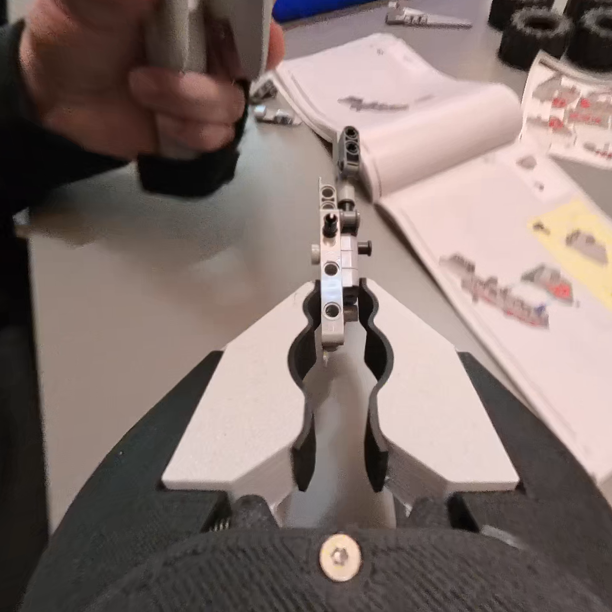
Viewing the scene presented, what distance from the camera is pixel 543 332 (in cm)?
17.9

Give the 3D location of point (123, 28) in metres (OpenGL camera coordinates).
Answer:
(-0.071, 0.110, -0.151)

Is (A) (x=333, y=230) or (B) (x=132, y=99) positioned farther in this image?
(B) (x=132, y=99)

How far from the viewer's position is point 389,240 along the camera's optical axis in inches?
8.78

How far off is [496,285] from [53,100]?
0.836 feet

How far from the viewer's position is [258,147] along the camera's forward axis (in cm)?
28.1

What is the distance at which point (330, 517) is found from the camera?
0.151 meters

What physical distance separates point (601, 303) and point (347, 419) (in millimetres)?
160

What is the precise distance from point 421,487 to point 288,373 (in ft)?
0.129

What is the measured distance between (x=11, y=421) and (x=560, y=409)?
29.4 cm

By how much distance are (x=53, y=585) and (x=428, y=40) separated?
441mm

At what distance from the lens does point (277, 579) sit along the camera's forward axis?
0.047 meters

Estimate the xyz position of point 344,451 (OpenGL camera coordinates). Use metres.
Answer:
(0.020, -0.070, -0.164)

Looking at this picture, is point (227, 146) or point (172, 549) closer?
point (172, 549)

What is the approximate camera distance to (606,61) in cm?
28.0

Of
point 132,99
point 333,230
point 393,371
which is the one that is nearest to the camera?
point 393,371

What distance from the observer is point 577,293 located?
0.188 metres

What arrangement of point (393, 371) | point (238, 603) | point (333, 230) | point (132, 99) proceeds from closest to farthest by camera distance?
point (238, 603) → point (393, 371) → point (333, 230) → point (132, 99)

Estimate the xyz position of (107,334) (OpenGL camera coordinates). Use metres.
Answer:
(-0.109, -0.017, -0.211)

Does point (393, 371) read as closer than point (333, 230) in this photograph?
Yes

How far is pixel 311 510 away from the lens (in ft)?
0.504

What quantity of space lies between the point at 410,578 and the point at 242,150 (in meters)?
0.289

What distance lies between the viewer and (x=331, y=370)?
0.184m
